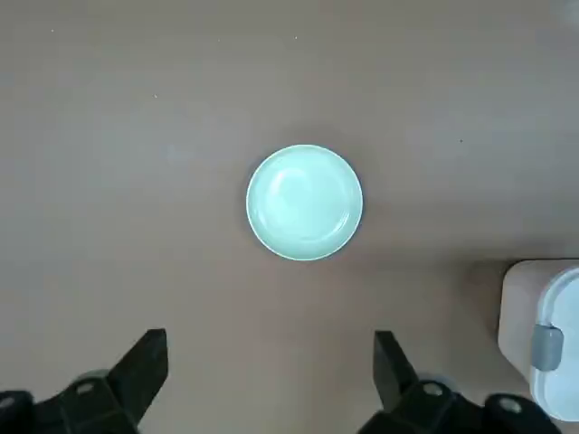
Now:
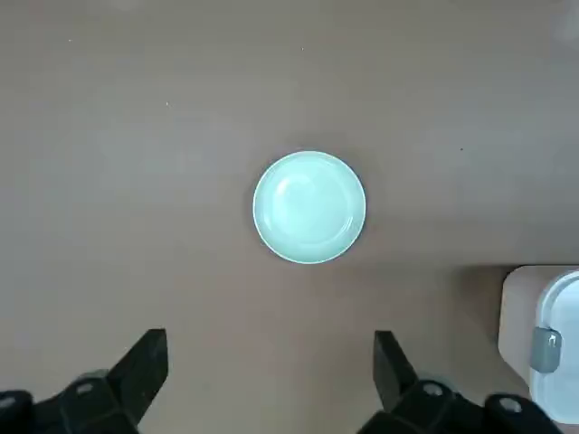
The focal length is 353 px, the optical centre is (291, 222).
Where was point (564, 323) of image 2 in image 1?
[566, 320]
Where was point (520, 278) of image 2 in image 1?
[521, 274]
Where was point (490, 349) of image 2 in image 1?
[490, 346]
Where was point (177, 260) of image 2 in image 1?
[171, 259]
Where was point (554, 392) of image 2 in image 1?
[555, 390]
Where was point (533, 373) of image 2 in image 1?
[533, 371]
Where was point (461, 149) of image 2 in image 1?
[461, 142]
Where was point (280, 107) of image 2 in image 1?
[274, 99]
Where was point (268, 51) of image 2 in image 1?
[260, 42]
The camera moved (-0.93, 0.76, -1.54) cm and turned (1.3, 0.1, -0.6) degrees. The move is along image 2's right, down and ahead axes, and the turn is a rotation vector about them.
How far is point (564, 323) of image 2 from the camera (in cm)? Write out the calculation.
Match in image 1: (566, 320)
Lens distortion: small
Without the rotation = (566, 320) rotated by (-1.3, -0.1, 0.6) degrees = (566, 331)
Disparity in y = 331 - 323 = 8 px, too small to triangulate
Depth by eye ~ 51.0 cm
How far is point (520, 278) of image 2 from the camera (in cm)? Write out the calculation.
Match in image 1: (521, 274)
Lens distortion: small
Without the rotation = (521, 274) rotated by (-1.3, -0.1, 0.6) degrees = (520, 285)
Disparity in y = 285 - 278 = 7 px, too small to triangulate
Depth by eye ~ 60.2 cm
